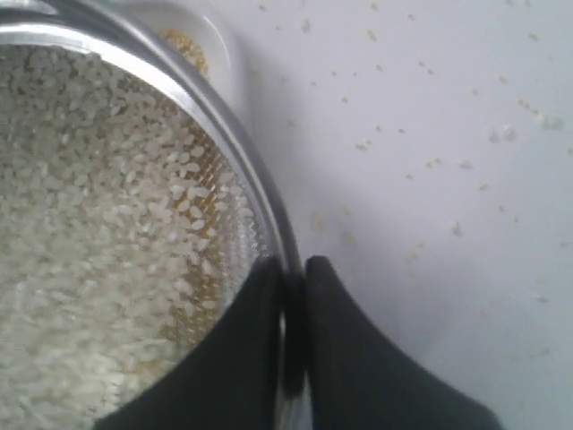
**Where along the depth axis is the grains at [90, 206], counting from the camera (centimetres)? No need to be exact. Just the number.**
15

**At what distance from the camera does the spot at [236, 167] appear (centimetres)? No need to be exact. Just the number.**
14

**Using depth, how far is the grains at [90, 206] from the spot at [161, 131] (centimetres)? No need to be exact. Just the number.**
3

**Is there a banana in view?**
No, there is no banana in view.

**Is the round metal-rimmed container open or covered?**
It is open at the top.

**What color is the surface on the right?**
The surface on the right is white.

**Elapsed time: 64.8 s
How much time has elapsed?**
The elapsed time is 64.8 s.

